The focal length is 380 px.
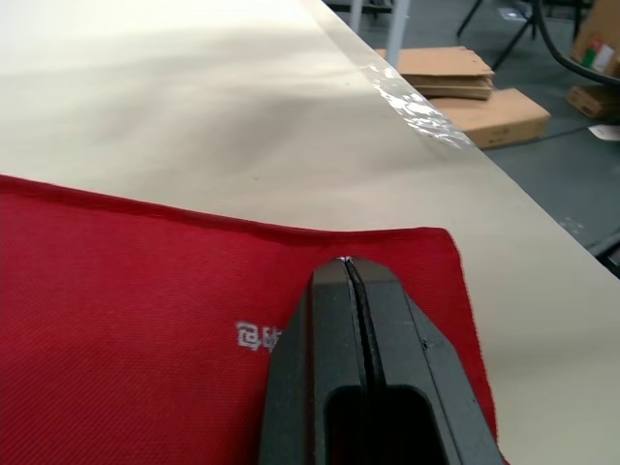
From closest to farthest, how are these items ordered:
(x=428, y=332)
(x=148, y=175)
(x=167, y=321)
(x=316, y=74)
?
(x=428, y=332) < (x=167, y=321) < (x=148, y=175) < (x=316, y=74)

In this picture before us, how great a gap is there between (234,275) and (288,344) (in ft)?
0.122

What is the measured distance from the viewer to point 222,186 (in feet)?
0.530

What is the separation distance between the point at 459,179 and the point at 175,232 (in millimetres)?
133

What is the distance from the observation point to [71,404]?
2.99 inches

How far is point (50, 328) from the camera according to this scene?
0.282ft

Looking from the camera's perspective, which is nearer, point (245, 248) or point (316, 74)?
point (245, 248)

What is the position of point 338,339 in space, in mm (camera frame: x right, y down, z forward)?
(4, 17, 63)

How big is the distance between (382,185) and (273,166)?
0.050m

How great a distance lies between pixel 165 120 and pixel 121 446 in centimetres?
16.2

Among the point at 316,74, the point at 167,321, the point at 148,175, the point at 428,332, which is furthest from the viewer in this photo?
the point at 316,74

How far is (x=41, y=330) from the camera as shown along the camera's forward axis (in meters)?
0.085

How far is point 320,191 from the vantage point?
0.165m

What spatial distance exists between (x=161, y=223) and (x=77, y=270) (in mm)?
25

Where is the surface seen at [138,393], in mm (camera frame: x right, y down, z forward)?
(-37, 34, 79)

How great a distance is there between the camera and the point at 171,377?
0.082 meters

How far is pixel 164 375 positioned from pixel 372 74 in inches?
8.97

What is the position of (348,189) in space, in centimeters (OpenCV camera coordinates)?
(1.6, -2.0, 16.8)

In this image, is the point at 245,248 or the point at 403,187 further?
the point at 403,187

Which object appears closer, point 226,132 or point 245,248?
point 245,248

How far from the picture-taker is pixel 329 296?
0.234ft

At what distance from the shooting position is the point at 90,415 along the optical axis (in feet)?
0.246

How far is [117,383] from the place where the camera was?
0.263 feet
